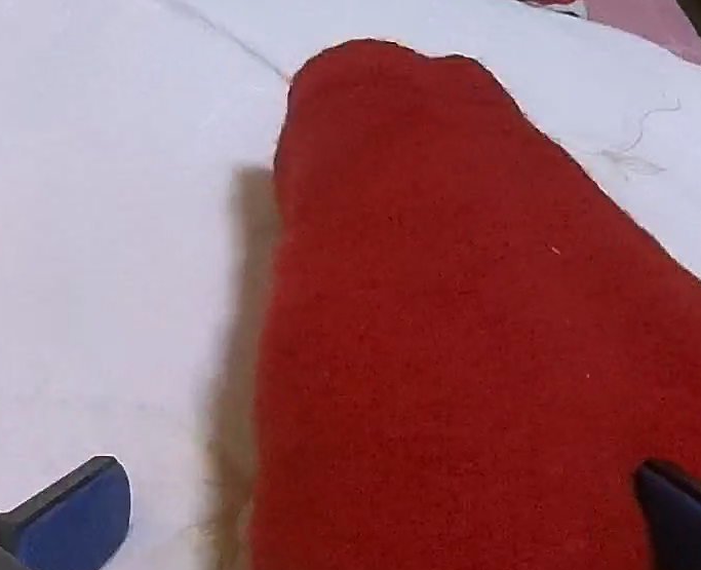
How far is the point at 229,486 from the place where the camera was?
0.530 feet

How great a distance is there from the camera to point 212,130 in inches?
8.87

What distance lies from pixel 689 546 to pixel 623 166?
20.4 cm

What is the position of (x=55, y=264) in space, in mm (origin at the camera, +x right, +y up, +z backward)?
(-73, 5, -181)

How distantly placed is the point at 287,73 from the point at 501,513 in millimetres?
179

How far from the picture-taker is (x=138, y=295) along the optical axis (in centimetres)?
18.4

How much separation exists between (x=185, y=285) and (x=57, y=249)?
0.034 metres

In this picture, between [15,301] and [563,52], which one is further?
[563,52]

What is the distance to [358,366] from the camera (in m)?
0.131

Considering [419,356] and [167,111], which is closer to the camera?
[419,356]

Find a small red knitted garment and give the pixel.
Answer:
(463, 314)

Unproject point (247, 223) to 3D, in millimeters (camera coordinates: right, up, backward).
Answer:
(-28, 17, -208)

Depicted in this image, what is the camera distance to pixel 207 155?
0.716 feet

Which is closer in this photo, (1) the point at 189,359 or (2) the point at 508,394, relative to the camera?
(2) the point at 508,394

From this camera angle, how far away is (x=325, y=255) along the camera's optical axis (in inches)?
5.83

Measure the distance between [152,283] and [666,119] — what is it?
0.816 feet

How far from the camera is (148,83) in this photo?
0.753ft

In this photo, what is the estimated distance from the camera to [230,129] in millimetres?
227
